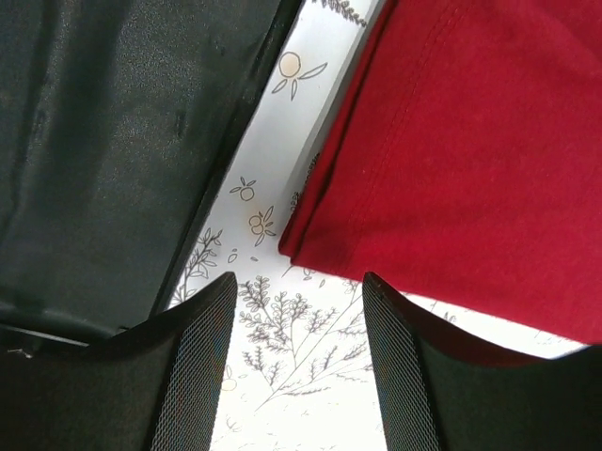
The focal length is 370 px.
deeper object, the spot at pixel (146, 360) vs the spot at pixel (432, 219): The spot at pixel (432, 219)
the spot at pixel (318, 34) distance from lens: 13 centimetres
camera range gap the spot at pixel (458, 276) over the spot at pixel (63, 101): 6 centimetres
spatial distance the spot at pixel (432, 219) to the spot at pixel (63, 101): 15 centimetres
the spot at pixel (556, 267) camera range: 20 centimetres
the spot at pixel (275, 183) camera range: 15 centimetres
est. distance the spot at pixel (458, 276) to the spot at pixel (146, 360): 16 centimetres
